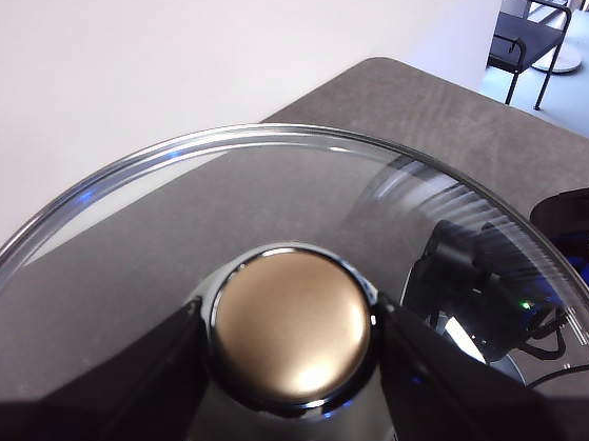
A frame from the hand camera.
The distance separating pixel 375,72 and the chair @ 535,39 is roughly 1257 millimeters.
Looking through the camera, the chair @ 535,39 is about 1994 millimeters away.
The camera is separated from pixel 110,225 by 727 millimeters.
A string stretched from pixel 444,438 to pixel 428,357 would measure 14 millimeters.
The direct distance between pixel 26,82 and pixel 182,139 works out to 534 millimeters.
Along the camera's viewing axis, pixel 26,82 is 615 millimeters out.
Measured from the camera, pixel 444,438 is 86 millimeters away.
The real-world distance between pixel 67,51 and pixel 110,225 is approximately 253 millimeters.
